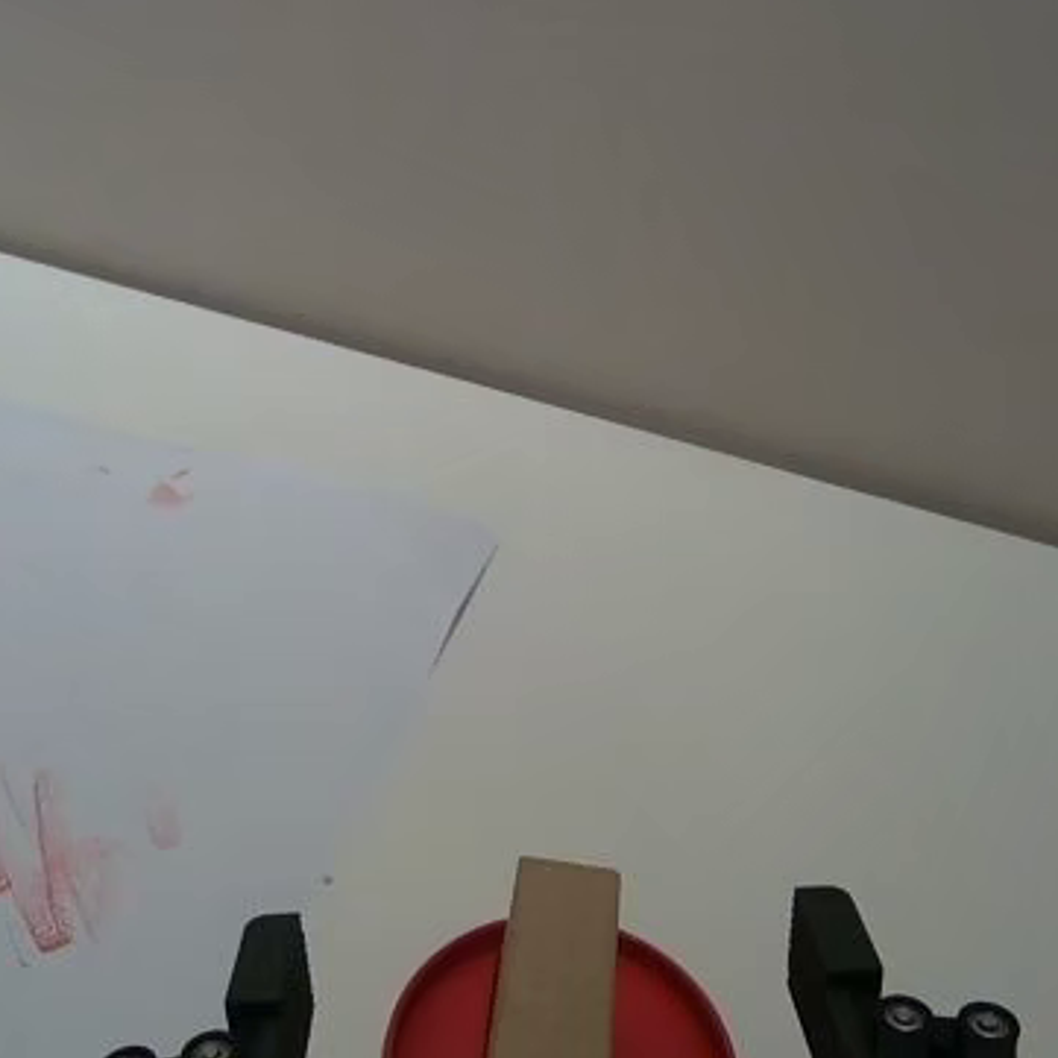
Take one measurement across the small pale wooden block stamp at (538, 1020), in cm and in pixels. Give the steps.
Actual span ~ 1.8 cm
Edge pixels: (494, 1015), (610, 1029)
Span in pixels = sqrt((610 - 494)**2 + (1029 - 1015)**2) = 117 px
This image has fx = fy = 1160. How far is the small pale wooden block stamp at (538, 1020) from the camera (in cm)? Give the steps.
Depth = focal length * actual span / span in pixels = 1160 * 1.8 / 117 = 17.8 cm
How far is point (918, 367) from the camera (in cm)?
35.3
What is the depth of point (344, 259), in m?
0.395
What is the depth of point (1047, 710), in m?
0.302
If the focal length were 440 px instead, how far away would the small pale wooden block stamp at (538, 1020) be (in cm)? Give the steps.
Depth = focal length * actual span / span in pixels = 440 * 1.8 / 117 = 6.8 cm
